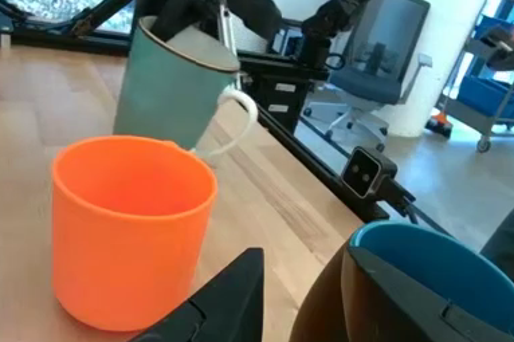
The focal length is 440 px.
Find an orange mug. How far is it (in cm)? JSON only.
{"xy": [128, 234], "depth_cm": 20.8}
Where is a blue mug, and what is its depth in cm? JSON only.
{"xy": [459, 268], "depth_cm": 22.8}
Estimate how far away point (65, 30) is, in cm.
66.2
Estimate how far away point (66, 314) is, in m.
0.25
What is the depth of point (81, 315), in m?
0.24
